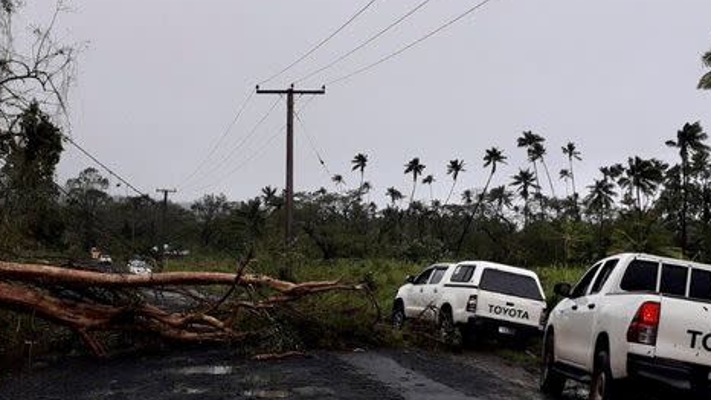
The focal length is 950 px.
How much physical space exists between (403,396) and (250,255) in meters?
4.18

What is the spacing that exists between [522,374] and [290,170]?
23396 mm

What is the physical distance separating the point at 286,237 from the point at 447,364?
22242mm

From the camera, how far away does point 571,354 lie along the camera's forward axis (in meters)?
11.1

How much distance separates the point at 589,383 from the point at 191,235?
6919 centimetres

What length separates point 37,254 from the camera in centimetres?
1563

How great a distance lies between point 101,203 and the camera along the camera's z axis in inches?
1846

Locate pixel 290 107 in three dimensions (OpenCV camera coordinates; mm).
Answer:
(-2566, -3653, 37353)

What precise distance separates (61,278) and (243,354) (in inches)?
125

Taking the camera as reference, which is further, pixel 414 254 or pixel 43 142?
pixel 414 254

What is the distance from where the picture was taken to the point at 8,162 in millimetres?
16264

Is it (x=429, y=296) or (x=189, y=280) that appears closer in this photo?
(x=189, y=280)

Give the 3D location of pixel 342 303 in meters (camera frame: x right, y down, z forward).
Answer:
(-0.24, 1.89, 17.40)

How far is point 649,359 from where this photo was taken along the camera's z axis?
8.63 metres

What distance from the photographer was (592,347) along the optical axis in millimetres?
10067

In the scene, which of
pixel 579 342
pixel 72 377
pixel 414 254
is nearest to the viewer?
pixel 579 342

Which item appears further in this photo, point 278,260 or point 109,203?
point 109,203

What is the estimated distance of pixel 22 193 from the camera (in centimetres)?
1640

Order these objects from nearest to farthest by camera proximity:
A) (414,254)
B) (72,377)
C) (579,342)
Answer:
(579,342) < (72,377) < (414,254)

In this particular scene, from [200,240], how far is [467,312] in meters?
60.3

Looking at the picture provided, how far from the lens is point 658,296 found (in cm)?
881

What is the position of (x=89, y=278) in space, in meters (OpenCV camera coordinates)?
(-3.87, 1.14, 13.75)

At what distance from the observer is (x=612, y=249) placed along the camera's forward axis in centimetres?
5229
